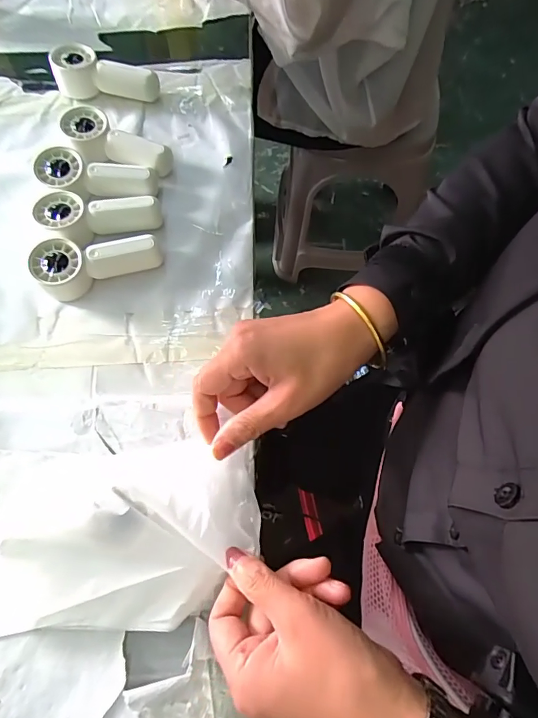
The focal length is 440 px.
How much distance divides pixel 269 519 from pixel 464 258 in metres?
0.86

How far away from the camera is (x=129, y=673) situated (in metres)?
0.30

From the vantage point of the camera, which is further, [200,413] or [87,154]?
[87,154]

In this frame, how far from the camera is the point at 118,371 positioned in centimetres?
38.1

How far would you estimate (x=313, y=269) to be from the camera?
1193mm

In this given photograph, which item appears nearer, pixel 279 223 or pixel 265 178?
pixel 279 223

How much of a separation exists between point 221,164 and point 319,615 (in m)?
0.41

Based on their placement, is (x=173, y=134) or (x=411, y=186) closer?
(x=173, y=134)

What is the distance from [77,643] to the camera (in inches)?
11.98

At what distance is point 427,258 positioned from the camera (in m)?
0.31

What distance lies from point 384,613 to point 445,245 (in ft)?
0.96

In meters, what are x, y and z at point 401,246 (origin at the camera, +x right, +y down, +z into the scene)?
(0.096, -0.081, 0.319)

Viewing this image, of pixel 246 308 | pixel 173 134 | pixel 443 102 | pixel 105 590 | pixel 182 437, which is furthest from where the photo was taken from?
pixel 443 102

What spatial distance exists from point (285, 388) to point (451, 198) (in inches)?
7.22

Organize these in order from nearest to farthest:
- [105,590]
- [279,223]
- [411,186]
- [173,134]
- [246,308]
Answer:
[105,590], [246,308], [173,134], [411,186], [279,223]

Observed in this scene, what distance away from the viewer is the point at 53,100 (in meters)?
0.48

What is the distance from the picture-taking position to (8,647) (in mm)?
305

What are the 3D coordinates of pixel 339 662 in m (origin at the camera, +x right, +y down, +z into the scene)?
(0.037, 0.158, 0.229)

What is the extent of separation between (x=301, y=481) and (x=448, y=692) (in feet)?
0.89

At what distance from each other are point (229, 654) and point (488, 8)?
216.3 centimetres

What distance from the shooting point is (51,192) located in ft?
1.33

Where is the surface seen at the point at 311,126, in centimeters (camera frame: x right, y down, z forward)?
(7.2, -39.3, 74.8)

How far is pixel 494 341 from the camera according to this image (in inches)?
7.92
